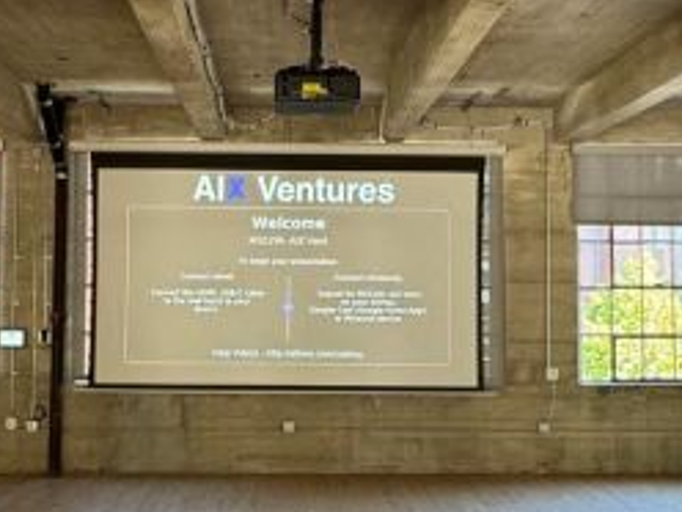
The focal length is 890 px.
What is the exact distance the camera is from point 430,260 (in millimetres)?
7042

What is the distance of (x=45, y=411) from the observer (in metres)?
7.31

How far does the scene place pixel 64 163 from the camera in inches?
293

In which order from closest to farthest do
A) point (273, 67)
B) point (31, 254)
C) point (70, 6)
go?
point (70, 6) → point (273, 67) → point (31, 254)

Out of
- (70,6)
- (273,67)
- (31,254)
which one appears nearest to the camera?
(70,6)

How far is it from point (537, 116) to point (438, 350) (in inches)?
87.6

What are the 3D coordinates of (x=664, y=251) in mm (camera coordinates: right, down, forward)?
(2807, -30, 7851)

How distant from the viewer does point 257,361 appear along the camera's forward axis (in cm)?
693

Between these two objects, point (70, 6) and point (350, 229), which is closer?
point (70, 6)

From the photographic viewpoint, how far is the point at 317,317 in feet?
22.9

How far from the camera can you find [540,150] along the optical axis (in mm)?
7710

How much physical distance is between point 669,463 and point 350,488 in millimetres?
2822

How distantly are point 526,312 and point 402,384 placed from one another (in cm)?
132

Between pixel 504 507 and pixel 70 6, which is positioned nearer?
pixel 70 6

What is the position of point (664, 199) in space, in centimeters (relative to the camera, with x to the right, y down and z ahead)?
(278, -48, 779)

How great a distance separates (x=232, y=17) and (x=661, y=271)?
4.59 meters

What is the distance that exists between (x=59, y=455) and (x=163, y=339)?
145cm

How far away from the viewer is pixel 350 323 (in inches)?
276

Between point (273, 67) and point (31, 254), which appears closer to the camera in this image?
point (273, 67)

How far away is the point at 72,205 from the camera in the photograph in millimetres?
7425

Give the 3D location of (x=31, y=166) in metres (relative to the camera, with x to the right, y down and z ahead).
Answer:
(-2.61, -0.75, 7.44)

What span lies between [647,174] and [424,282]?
2316 millimetres

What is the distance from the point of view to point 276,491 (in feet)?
22.0
